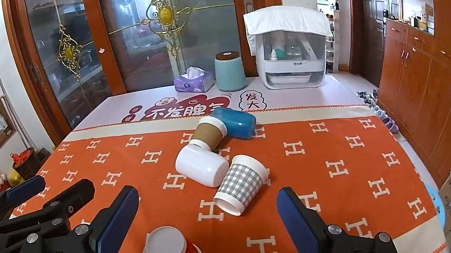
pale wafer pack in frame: no
grey checked cup pixel: (240,184)
the orange patterned cloth at (342,174) camera distance: 33.9cm
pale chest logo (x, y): no pale chest logo in this image
